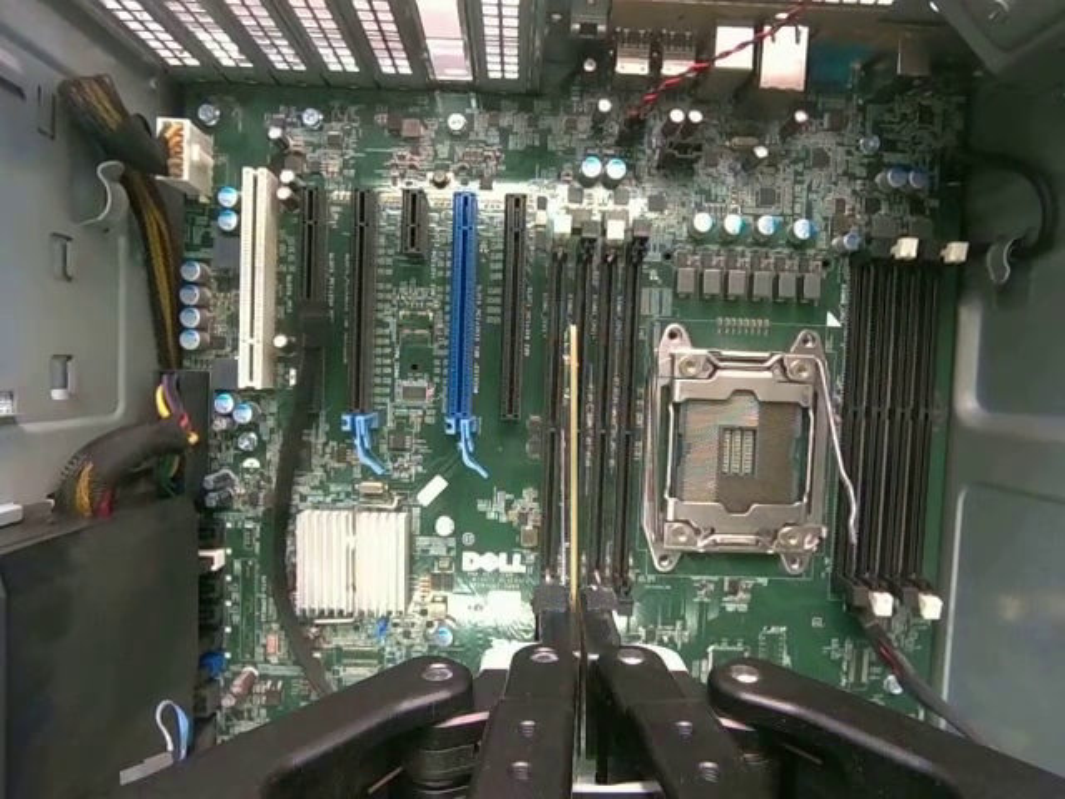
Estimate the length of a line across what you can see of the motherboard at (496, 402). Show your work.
Actual size: about 30.3 cm
Endpoints: (215, 410), (947, 390)
Size in the image = sqrt((947 - 215)^2 + (410 - 390)^2) = 732 px
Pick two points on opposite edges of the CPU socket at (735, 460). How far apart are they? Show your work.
Actual size: about 8.3 cm
Endpoints: (732, 551), (740, 351)
Size in the image = sqrt((740 - 732)^2 + (551 - 351)^2) = 200 px
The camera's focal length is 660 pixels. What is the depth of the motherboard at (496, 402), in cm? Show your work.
Distance = focal length * actual size / size in the image = 660 * 30.3 / 732 = 27.3 cm
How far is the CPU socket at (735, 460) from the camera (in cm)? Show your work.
Distance = focal length * actual size / size in the image = 660 * 8.3 / 200 = 27.4 cm
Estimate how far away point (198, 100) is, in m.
0.26
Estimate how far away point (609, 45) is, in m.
0.25
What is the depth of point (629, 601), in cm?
26.4
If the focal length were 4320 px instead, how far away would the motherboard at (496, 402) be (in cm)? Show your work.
Distance = focal length * actual size / size in the image = 4320 * 30.3 / 732 = 178.8 cm
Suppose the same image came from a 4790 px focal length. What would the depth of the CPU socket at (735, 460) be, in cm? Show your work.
Distance = focal length * actual size / size in the image = 4790 * 8.3 / 200 = 198.8 cm
